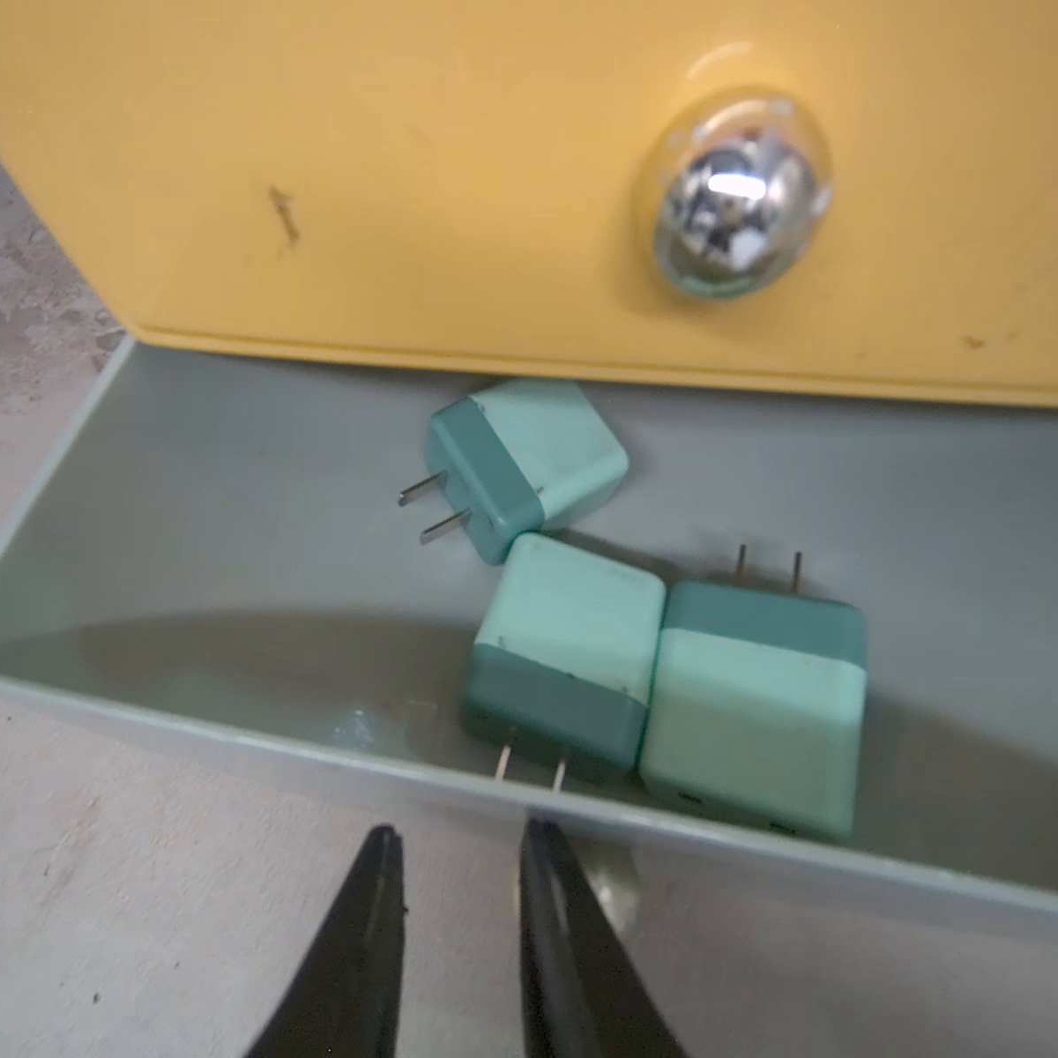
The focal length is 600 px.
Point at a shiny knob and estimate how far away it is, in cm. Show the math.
Position in the image: (741, 163)
Opposite edges: (702, 104), (772, 282)
Size in the image = √((772 - 702)² + (282 - 104)²) = 191 px
Actual size ≈ 2.1 cm
Depth = focal length × actual size / size in the image = 600 × 2.1 / 191 = 6.6 cm
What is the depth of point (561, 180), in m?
0.085
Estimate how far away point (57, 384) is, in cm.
25.3
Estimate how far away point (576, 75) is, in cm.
7.5
